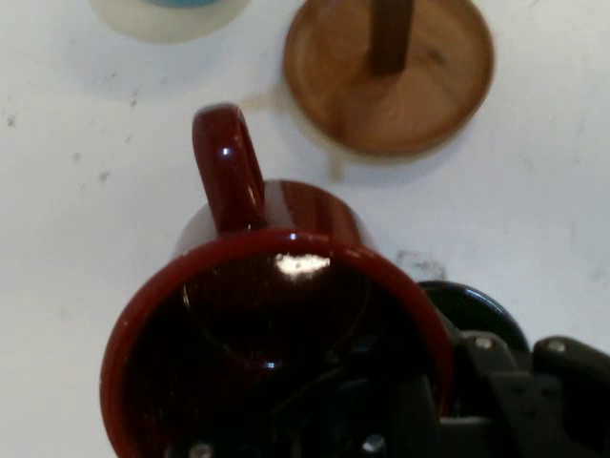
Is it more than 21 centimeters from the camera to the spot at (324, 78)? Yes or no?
yes

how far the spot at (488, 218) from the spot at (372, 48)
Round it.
14 centimeters

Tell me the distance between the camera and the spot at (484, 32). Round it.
40 centimeters

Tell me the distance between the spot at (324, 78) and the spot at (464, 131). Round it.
10 centimeters

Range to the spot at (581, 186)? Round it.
38 centimeters

